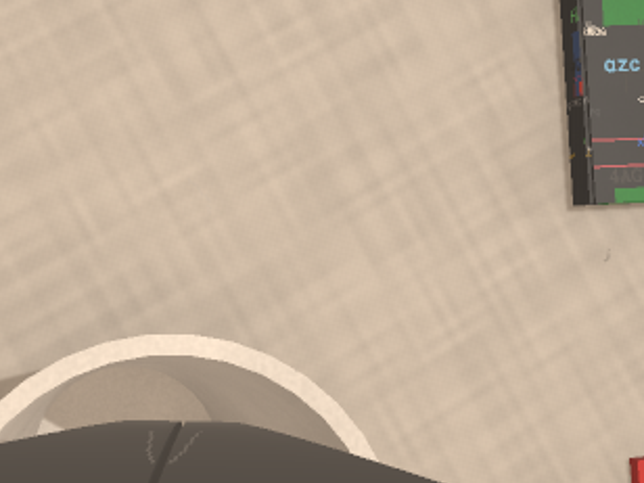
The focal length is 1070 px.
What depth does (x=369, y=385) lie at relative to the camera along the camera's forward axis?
264 mm

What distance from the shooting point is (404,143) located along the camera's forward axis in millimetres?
268

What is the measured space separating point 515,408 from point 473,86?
0.082m

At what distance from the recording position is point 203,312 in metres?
0.255

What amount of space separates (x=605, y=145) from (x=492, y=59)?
3.5 cm

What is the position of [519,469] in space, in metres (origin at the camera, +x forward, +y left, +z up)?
(0.273, -0.049, -0.057)

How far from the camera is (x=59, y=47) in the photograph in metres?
0.248

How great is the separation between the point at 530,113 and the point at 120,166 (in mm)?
105

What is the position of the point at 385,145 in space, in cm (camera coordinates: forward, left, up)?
(26.7, -1.6, 2.4)

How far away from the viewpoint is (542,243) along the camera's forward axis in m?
0.276

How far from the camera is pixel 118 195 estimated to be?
251 mm

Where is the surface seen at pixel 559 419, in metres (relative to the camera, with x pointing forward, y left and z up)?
(0.276, -0.060, -0.045)

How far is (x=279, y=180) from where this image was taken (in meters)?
0.260

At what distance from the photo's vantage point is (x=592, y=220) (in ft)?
0.917

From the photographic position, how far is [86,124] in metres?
0.249
